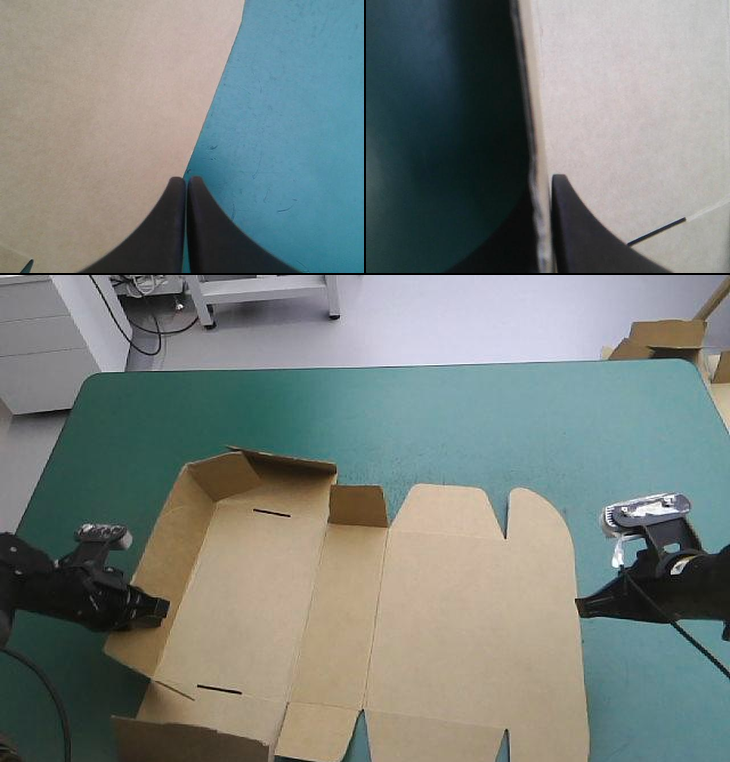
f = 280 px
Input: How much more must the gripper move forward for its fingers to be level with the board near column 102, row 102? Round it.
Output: 15 centimetres
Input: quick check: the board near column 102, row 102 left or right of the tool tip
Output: left
